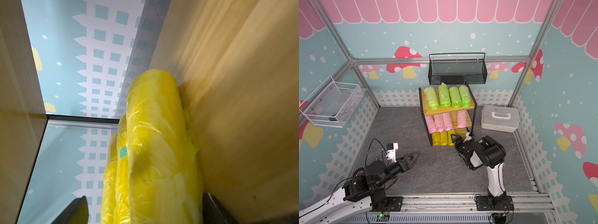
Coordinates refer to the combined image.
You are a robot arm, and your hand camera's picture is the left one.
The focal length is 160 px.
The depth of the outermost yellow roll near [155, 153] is 9 centimetres.
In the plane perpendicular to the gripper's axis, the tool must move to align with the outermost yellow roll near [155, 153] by 1 centimetre to the right and 3 centimetres up.
